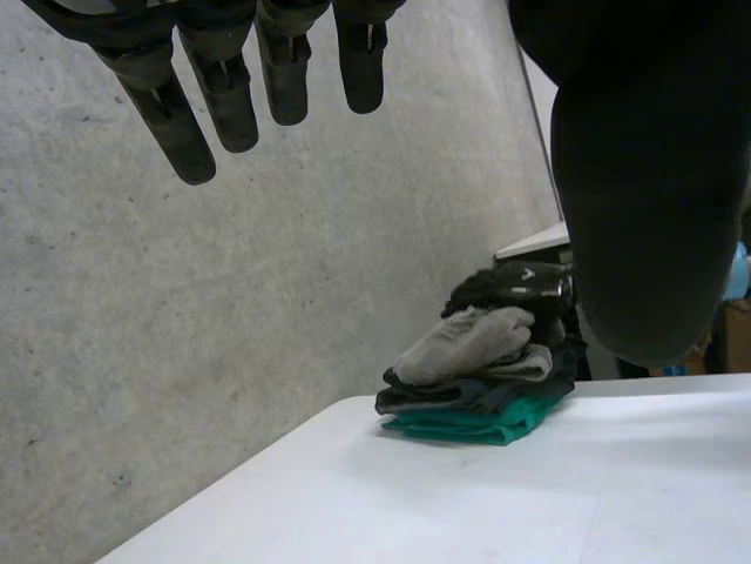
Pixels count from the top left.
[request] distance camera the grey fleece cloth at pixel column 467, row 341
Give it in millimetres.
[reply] 574mm
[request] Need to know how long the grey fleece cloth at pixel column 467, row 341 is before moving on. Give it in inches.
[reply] 7.7in
